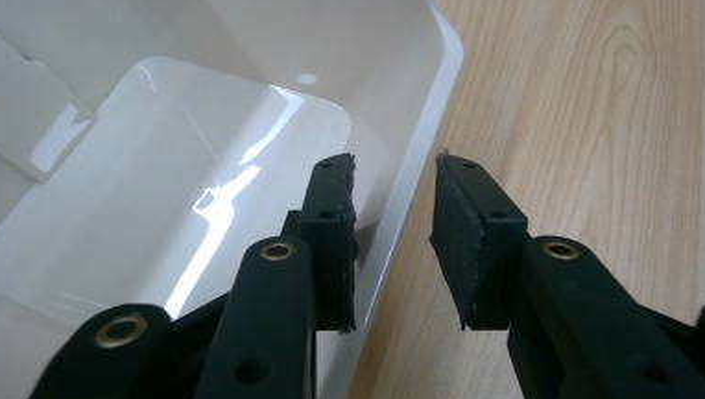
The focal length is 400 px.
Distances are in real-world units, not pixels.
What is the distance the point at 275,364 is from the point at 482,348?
10.4cm

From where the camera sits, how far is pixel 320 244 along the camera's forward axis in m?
0.08

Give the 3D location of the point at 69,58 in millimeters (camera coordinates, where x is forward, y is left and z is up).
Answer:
(177, 123, 61)

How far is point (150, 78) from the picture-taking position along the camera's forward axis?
0.20 m

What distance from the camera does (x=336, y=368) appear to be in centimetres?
8.6

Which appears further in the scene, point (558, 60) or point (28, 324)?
point (558, 60)

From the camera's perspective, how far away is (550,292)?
6.3cm

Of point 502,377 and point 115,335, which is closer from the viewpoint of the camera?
point 115,335

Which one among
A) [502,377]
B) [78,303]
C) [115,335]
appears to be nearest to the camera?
[115,335]

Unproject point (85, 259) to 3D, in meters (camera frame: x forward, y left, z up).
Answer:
(0.163, 0.107, -0.024)

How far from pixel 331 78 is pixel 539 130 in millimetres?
95

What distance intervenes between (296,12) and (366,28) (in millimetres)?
31

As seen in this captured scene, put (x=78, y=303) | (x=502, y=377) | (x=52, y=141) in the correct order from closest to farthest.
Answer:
(x=502, y=377) < (x=78, y=303) < (x=52, y=141)

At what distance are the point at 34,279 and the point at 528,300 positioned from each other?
0.591 ft

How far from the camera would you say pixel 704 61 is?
18.2cm

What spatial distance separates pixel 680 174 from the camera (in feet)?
0.52

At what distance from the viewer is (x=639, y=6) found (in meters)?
0.20

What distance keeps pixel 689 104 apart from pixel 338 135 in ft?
0.52

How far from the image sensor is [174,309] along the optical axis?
0.15 meters

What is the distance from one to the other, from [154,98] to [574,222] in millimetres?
197

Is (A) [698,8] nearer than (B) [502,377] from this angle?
No

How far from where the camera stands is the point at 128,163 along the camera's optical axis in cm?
18.2

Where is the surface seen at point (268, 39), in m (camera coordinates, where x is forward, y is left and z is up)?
(0.179, 0.037, 0.071)
